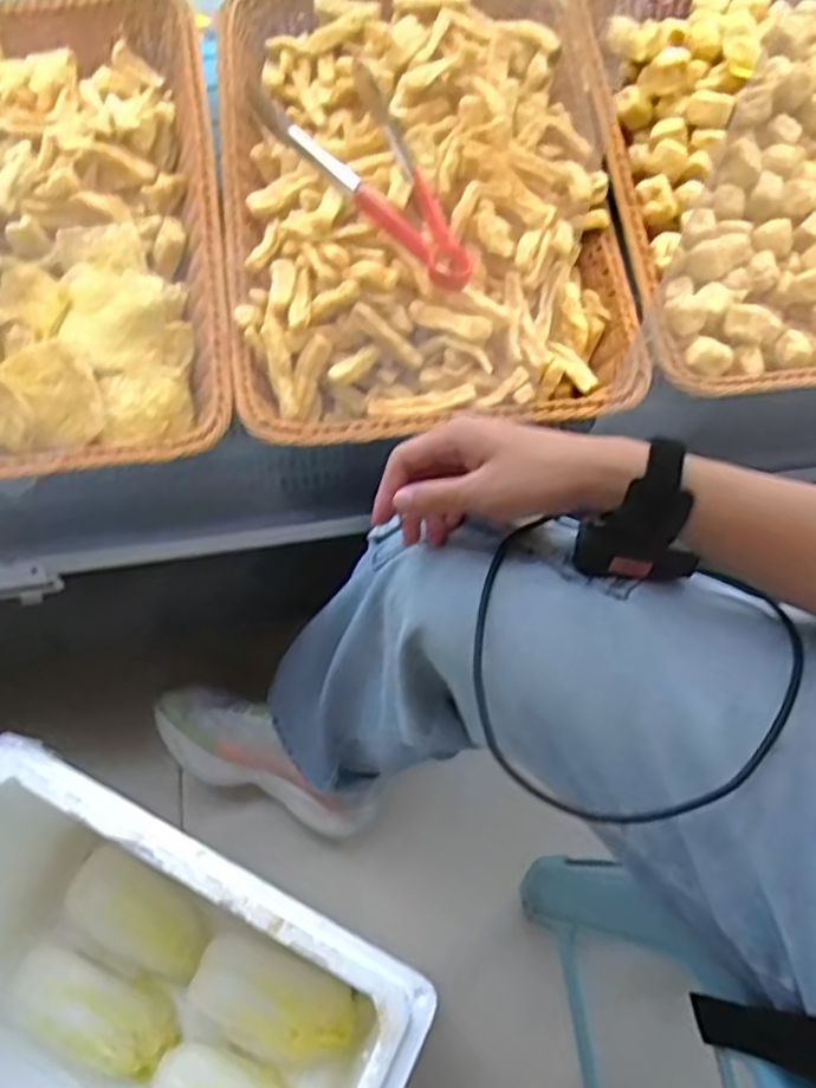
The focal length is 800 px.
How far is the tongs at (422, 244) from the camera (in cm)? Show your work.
Opposite edges: (252, 83), (469, 281)
Actual size ≈ 25.0 cm
Size in the image = sqrt((469 - 252)^2 + (281 - 83)^2) = 294 px
Depth = focal length * actual size / size in the image = 800 * 25.0 / 294 = 68.0 cm
